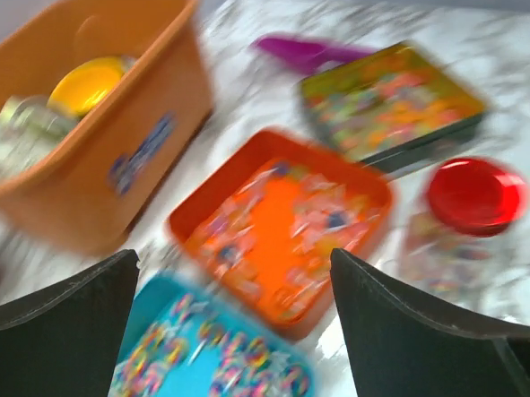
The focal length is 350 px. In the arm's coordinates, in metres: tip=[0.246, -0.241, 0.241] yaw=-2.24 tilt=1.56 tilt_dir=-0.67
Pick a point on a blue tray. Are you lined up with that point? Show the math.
Blue tray: pixel (158, 304)
Where the gripper would land if lowered vertically: (295, 380)
Error right in the picture: about -0.138 m
Error up in the picture: about 0.081 m
Picture right, in the arm's axes = (cos(yaw), sin(yaw)) = (cos(-2.24), sin(-2.24)) = (-0.620, -0.784)
Picture up, in the arm's axes = (-sin(yaw), cos(yaw)) = (0.784, -0.620)
Move = error right * picture right + error up * picture up = -0.138 * (-0.620, -0.784) + 0.081 * (0.784, -0.620) = (0.149, 0.058) m
Target = tip + move = (0.246, -0.241) + (0.149, 0.058) = (0.395, -0.183) m
Length of the move = sqrt(0.149^2 + 0.058^2) = 0.160 m
Lined up (within 0.02 m)? 0.160 >= 0.02, so no
